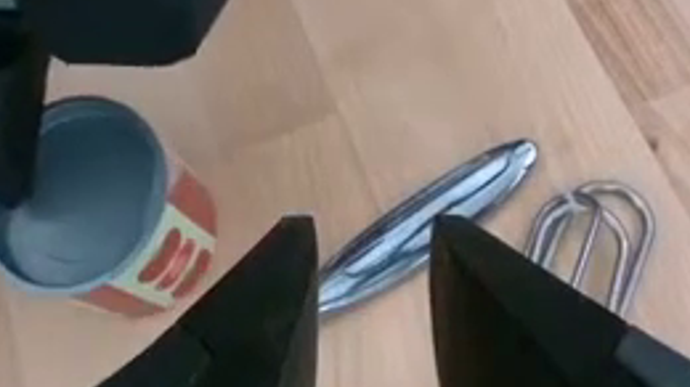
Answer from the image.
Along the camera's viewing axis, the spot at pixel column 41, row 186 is 26 centimeters out.
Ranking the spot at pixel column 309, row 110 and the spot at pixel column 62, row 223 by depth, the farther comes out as the spot at pixel column 309, row 110.
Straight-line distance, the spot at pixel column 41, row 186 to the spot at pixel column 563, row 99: 18 centimeters.
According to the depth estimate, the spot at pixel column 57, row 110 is 26 centimeters from the camera.
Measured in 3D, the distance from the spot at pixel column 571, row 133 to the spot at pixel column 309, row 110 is 9 centimeters.
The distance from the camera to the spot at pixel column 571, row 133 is 31 centimeters.
